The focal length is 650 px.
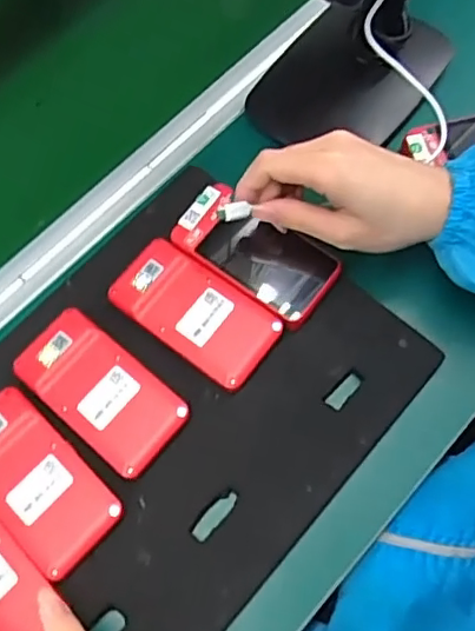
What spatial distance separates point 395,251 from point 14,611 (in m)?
0.339

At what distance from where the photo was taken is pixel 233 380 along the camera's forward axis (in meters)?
0.453

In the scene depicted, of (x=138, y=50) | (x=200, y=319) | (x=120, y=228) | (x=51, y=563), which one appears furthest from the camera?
(x=138, y=50)

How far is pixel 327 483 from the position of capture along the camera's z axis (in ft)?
1.460

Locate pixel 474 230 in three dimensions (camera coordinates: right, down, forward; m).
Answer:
(0.155, -0.056, 0.431)

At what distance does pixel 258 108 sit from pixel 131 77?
16.37 inches

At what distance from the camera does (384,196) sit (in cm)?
42.9

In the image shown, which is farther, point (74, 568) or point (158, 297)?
point (158, 297)

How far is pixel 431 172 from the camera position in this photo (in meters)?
0.436

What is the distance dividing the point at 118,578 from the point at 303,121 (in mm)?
410

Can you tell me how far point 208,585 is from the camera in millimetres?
430

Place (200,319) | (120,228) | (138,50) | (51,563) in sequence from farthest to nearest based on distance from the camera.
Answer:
(138,50) > (120,228) > (200,319) > (51,563)

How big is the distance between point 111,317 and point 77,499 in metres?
0.129

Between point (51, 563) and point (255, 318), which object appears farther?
point (255, 318)

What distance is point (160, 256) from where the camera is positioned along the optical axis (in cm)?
48.5

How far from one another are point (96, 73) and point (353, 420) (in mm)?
687

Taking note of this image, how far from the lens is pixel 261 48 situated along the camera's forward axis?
591 millimetres

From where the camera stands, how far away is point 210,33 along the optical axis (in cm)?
88.1

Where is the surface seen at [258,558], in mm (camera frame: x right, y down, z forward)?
(13, 157, 437)

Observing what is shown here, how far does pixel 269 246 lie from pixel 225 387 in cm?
12.0

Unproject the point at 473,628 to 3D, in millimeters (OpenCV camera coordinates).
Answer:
(108, 143, 314)

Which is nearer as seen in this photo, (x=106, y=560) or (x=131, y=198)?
(x=106, y=560)

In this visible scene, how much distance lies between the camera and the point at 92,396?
1.476 feet
